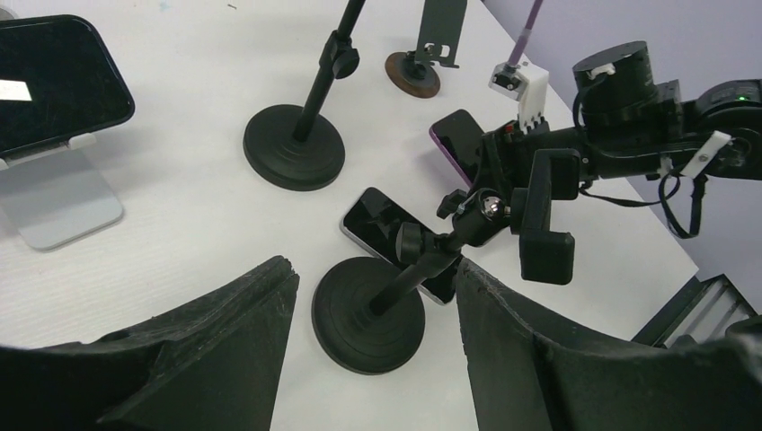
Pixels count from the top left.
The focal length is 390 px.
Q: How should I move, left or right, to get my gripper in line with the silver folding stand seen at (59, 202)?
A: Going by the photo, left.
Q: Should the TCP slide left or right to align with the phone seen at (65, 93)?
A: The answer is left.
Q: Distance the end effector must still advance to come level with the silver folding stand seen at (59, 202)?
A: Close to 12.2 centimeters.
